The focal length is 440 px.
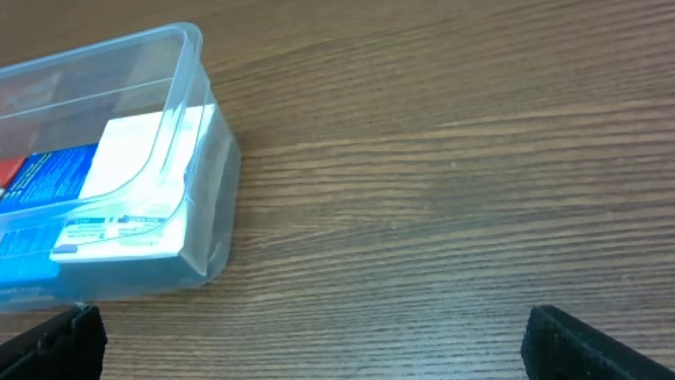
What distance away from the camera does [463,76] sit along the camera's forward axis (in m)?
0.316

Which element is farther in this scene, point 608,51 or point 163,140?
point 608,51

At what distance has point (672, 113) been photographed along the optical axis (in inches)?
10.27

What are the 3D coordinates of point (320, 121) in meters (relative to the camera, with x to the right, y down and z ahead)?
(-0.013, -0.050, 0.320)

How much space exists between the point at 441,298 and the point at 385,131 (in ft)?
0.399

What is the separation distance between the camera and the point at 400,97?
1.041ft

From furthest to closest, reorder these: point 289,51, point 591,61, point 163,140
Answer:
point 289,51
point 591,61
point 163,140

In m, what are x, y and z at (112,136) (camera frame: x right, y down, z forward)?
(-0.150, -0.035, 0.283)

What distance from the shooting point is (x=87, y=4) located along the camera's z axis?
55.3 centimetres

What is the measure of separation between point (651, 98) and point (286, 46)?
270mm

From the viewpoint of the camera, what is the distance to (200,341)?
0.779ft

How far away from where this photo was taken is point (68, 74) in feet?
0.895

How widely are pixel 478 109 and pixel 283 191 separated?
0.455 ft

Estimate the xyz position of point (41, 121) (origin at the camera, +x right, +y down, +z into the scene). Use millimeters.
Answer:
(-215, -49, 302)

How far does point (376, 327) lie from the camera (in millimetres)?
223

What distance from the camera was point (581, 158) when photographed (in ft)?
0.840

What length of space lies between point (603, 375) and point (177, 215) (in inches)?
8.10

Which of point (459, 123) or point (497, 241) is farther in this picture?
point (459, 123)

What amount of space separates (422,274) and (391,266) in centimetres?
1.7

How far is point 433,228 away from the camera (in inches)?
9.82

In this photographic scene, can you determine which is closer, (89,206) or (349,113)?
(89,206)

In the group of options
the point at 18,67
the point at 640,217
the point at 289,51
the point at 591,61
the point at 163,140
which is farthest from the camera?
the point at 289,51
